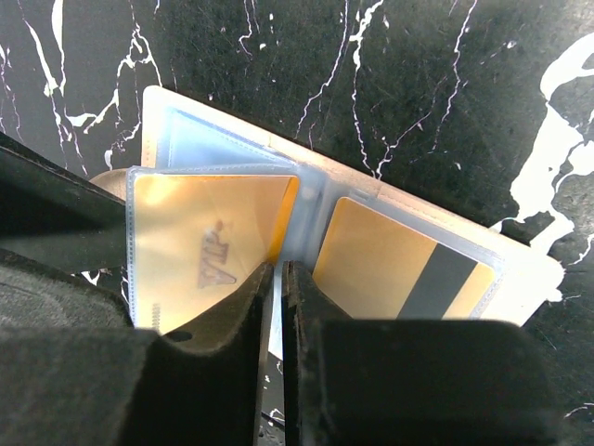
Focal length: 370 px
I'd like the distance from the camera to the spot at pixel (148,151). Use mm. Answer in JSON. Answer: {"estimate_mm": 159}
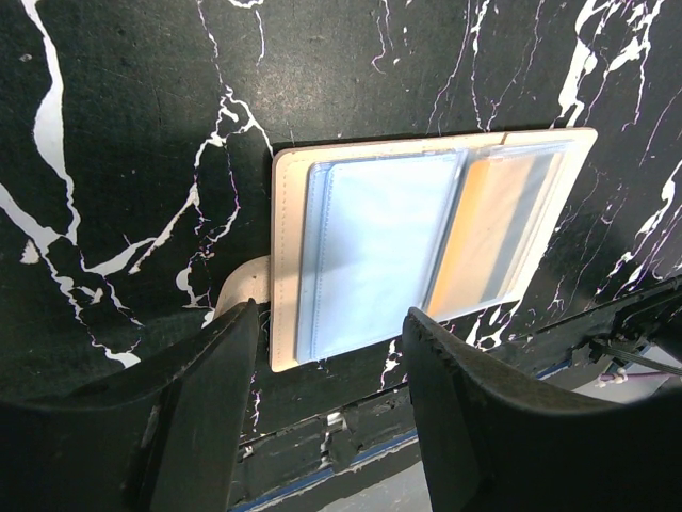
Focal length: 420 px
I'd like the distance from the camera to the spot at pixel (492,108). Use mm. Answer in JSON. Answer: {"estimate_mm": 166}
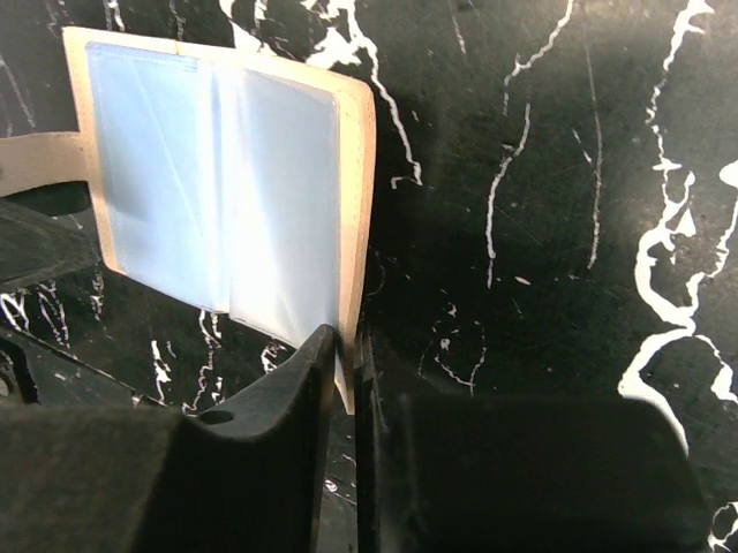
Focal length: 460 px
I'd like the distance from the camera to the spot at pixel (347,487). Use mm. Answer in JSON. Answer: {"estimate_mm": 212}
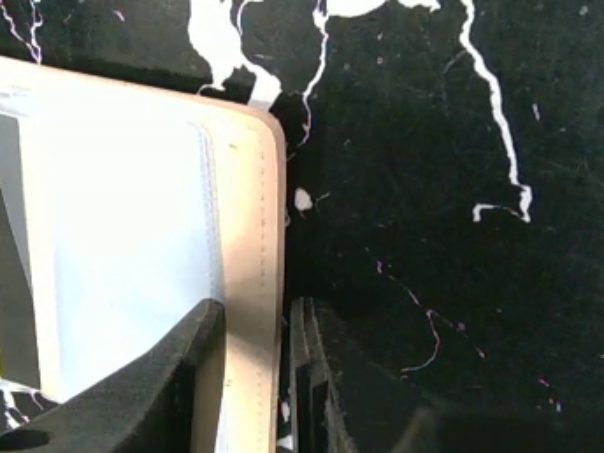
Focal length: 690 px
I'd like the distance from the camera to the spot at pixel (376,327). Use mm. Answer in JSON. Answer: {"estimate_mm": 147}
